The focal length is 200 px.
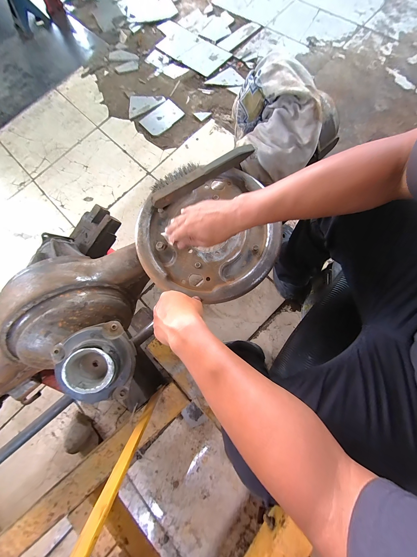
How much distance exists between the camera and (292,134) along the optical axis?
42.1cm

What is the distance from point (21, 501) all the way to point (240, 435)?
0.923m

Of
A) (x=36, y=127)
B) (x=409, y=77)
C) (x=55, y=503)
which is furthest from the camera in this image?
(x=36, y=127)

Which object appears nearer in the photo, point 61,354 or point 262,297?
point 61,354

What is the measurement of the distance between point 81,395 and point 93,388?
2.8cm

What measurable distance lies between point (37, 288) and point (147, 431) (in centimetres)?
44.1

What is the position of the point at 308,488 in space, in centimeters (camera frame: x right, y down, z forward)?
(8.5, 17.7, 16.8)

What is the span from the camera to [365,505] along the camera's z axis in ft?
0.502

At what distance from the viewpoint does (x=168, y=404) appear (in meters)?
0.537

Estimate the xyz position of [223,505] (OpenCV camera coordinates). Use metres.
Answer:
(0.045, 0.675, 0.594)

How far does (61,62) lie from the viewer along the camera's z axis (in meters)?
1.003

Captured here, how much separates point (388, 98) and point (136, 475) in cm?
166.9

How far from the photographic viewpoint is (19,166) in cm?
89.7

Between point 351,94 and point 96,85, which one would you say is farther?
point 96,85

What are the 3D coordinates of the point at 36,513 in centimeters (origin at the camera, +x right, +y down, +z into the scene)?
(-41.6, 56.9, 48.3)

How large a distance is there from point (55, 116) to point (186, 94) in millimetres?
630

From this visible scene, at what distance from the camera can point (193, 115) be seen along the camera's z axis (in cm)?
91.8

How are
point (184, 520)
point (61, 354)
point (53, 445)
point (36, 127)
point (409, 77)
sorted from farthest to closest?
point (36, 127)
point (409, 77)
point (53, 445)
point (184, 520)
point (61, 354)

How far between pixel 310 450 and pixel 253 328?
20.92 inches

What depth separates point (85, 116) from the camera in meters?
0.947

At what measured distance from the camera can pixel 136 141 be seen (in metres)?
0.905

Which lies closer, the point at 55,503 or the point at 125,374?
the point at 125,374

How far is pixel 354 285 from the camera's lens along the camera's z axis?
39.1cm
